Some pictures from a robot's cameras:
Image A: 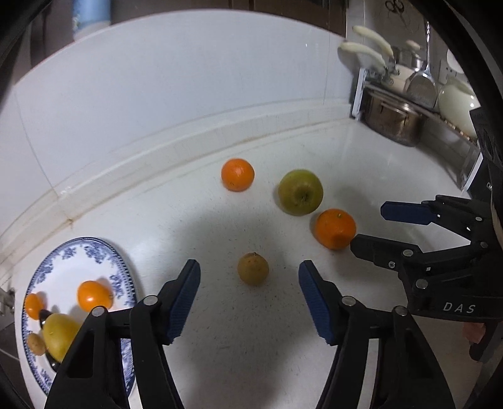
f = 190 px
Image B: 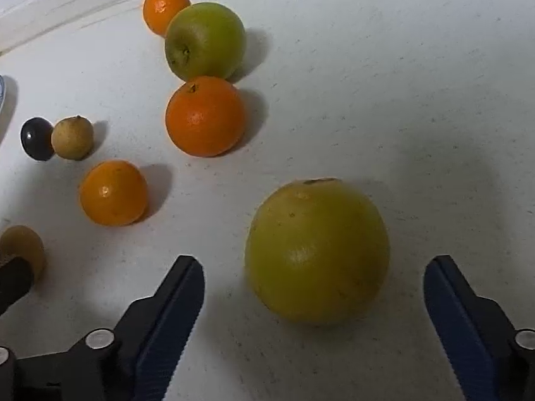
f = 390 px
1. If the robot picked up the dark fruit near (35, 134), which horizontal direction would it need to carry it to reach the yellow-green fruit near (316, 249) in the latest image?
right
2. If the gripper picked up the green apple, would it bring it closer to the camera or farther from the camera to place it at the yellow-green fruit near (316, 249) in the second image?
closer
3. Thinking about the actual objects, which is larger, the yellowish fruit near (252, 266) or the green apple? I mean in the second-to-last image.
the green apple
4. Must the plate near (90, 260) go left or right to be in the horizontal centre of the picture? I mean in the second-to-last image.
right
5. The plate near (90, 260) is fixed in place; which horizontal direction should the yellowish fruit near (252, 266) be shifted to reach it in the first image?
left
